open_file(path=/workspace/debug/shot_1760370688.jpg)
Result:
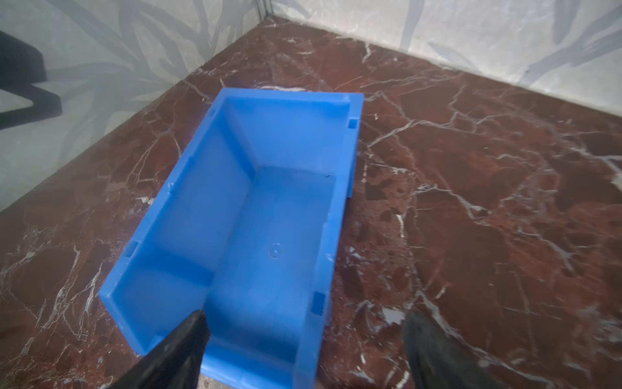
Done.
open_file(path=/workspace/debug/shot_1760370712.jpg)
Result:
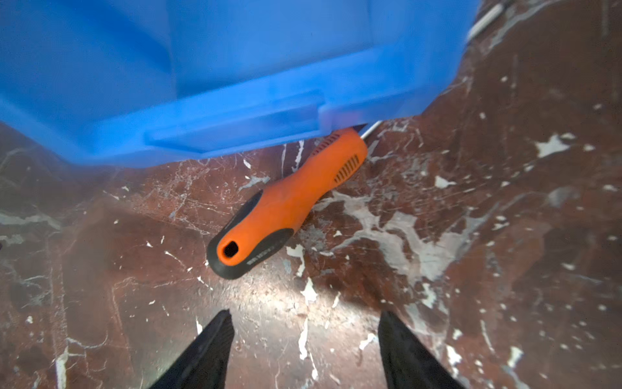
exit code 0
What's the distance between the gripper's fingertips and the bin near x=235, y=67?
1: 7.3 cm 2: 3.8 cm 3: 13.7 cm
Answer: 3
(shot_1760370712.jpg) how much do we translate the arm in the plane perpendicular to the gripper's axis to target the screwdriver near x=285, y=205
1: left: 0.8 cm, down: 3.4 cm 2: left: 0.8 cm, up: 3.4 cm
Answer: 2
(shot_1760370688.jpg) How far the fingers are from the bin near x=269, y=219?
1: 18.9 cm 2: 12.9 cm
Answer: 1
